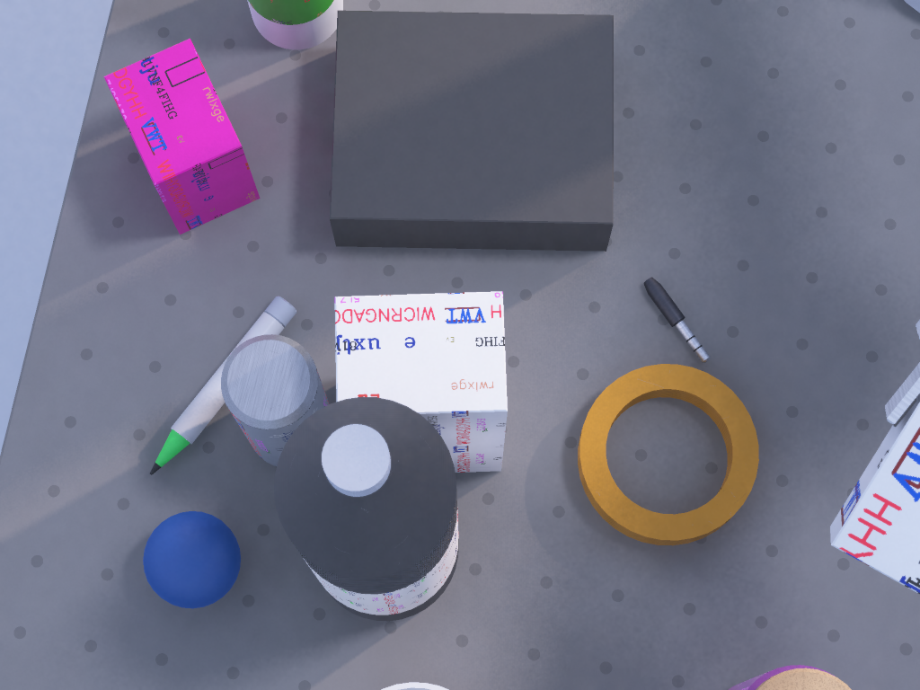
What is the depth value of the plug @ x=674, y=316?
114.2 centimeters or so.

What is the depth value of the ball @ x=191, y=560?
106.2 centimeters or so.

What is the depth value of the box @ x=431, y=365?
95.7 centimeters or so.

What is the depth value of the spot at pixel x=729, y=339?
114.9 centimeters or so.

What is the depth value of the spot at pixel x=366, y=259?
116.2 centimeters or so.

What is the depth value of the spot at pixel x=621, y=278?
115.8 centimeters or so.

